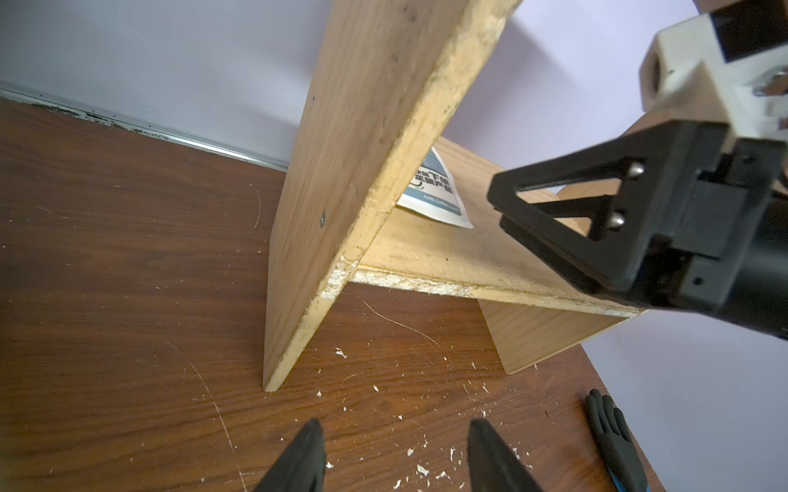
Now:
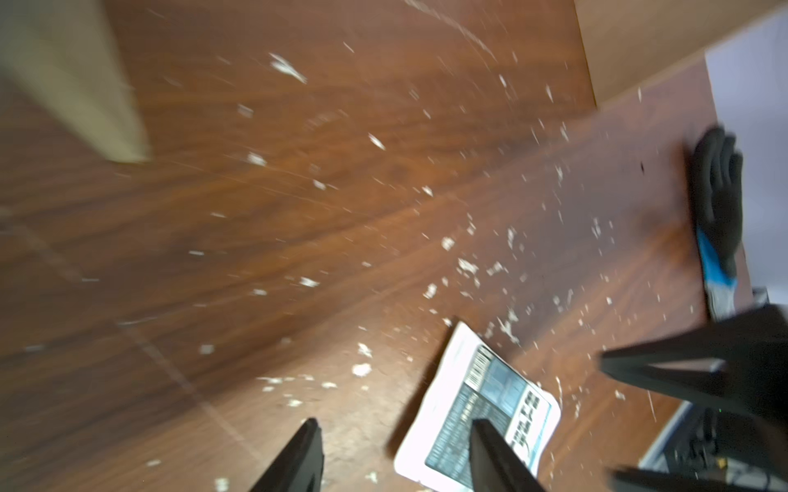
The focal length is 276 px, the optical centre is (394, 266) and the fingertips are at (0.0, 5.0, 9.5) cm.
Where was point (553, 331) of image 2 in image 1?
out of view
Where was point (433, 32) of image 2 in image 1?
[409, 336]
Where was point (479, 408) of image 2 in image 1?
out of view
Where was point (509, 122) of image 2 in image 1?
[449, 381]
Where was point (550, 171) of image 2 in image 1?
[477, 411]
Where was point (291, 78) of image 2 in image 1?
[341, 357]
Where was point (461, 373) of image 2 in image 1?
out of view
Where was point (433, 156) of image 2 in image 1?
[405, 397]
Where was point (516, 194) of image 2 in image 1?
[455, 424]
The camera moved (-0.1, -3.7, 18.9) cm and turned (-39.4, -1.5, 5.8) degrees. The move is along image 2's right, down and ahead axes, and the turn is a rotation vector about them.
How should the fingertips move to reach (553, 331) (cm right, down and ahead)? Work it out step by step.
Match in image 1: out of view, so can't triangulate
Depth: about 23.8 cm
Right of the camera: about 13.6 cm
Down from the camera: about 5.2 cm
Offset = (right, down, depth) - fingertips = (13.6, 5.2, 23.8) - (0.0, 5.0, 9.5) = (13.6, 0.2, 14.3) cm
Between the fingers? no
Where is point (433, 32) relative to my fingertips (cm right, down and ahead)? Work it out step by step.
Match in image 1: (409, 336)
Lens distortion: small, but non-square pixels can throw off triangulation
Depth: about 19.9 cm
Right of the camera: about 2.8 cm
Down from the camera: about -15.8 cm
Offset = (right, down, depth) - fingertips = (2.8, -15.8, 19.9) - (0.0, 5.0, 9.5) = (2.8, -20.8, 10.4) cm
Between the fingers? no
